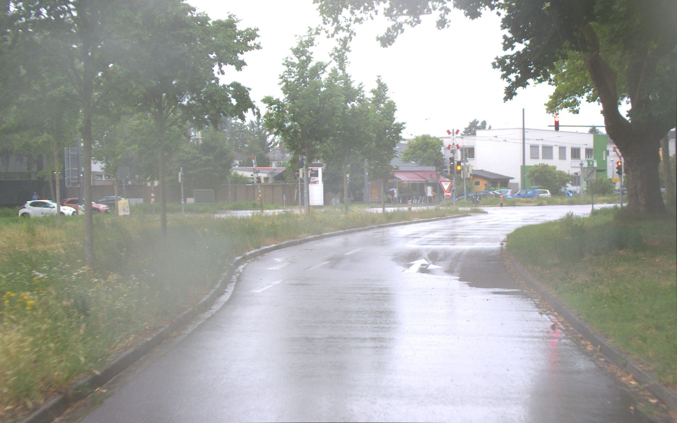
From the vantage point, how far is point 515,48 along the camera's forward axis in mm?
24688

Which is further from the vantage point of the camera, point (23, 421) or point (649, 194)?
point (649, 194)

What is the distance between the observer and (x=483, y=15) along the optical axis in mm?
22563

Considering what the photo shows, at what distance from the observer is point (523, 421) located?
8093 millimetres

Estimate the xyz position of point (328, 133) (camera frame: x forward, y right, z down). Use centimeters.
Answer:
(4329, -27, -261)

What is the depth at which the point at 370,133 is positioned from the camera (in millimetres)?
49968

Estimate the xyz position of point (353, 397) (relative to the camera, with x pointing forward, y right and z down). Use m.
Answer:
(9.08, 0.13, 1.42)

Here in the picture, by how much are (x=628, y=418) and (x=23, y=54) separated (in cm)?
1078

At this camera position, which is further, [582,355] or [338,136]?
[338,136]

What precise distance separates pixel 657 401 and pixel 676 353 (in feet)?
3.97

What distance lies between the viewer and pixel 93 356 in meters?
8.54

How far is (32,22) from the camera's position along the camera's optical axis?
54.5 ft

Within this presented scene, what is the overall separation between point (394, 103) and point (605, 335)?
148ft

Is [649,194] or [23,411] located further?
[649,194]

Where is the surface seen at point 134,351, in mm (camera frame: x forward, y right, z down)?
(10147, -1693, 1204)

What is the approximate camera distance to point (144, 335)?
11.3 meters

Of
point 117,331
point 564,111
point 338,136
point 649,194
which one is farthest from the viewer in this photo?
point 564,111

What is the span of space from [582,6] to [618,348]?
13245 mm

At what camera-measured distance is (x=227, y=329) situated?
13.2m

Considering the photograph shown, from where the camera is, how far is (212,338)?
1236 cm

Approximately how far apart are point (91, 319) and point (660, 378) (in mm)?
4674

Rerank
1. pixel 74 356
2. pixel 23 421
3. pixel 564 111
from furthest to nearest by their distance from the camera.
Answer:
pixel 564 111 → pixel 74 356 → pixel 23 421

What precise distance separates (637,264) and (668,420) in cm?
1225
